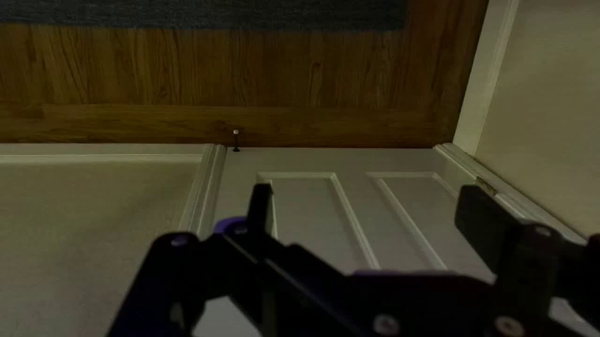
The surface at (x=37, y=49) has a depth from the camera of 106.5 centimeters.
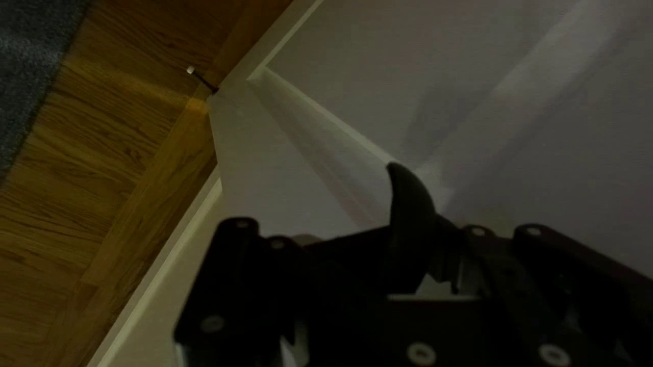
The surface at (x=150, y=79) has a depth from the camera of 88.3 centimeters.
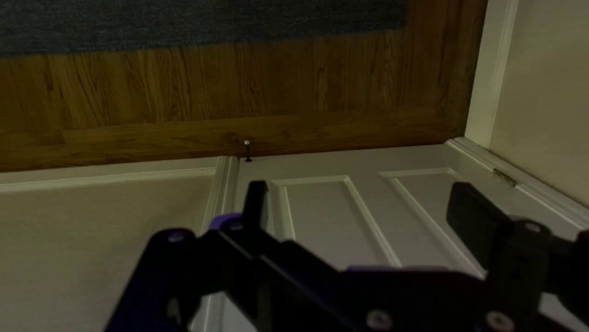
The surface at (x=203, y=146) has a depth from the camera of 125.3 centimeters.
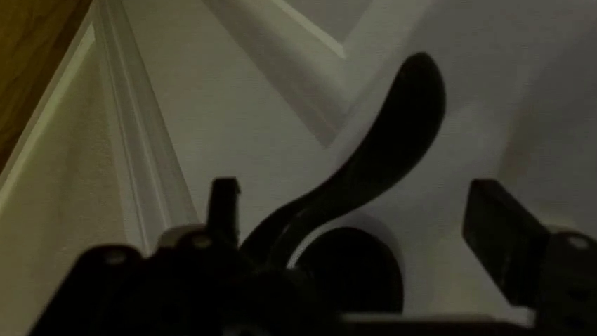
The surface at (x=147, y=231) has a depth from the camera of 38.4 centimeters.
